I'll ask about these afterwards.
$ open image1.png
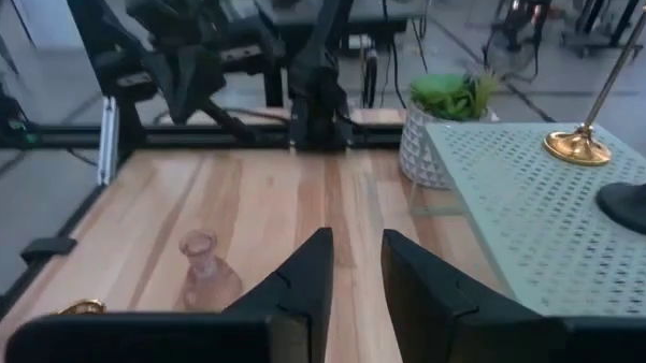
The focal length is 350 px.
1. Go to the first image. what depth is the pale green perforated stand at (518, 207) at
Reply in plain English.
The range from the camera to the pale green perforated stand at (518, 207) is 314 mm.
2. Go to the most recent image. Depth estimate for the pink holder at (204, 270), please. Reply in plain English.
Measured from the camera, the pink holder at (204, 270) is 387 mm away.
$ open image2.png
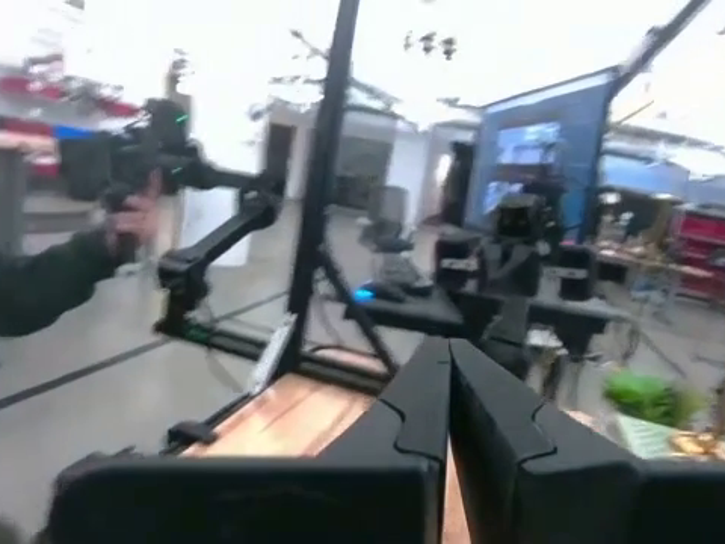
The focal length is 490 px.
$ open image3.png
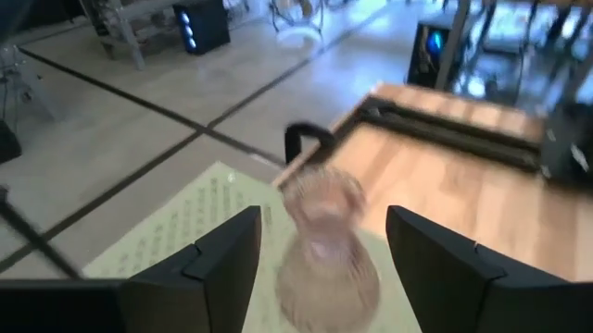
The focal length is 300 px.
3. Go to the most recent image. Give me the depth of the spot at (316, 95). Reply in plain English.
The z-distance from the camera to the spot at (316, 95) is 2550 mm.
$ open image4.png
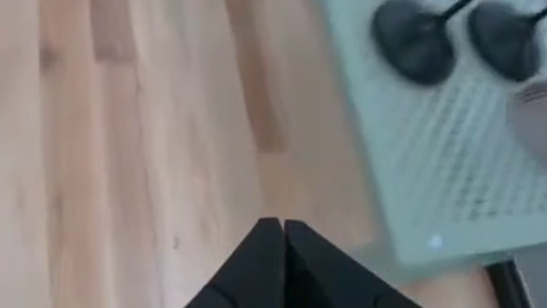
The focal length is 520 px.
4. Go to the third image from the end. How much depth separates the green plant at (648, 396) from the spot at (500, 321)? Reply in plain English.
Behind the green plant at (648, 396), at a greater camera distance, sits the spot at (500, 321), by 159 mm.
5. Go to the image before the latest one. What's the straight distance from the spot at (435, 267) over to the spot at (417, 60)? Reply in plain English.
Straight-line distance, the spot at (435, 267) to the spot at (417, 60): 2596 mm.
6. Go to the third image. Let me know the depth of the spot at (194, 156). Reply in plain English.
In camera coordinates, the spot at (194, 156) has a depth of 2030 mm.
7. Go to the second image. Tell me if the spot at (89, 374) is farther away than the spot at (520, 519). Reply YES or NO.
YES.
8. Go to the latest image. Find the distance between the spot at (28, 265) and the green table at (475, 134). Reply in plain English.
The spot at (28, 265) and the green table at (475, 134) sit about 316 mm from each other.
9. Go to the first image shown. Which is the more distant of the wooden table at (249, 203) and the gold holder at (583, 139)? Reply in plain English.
Seen from the camera, of the wooden table at (249, 203) and the gold holder at (583, 139) the further one is the wooden table.
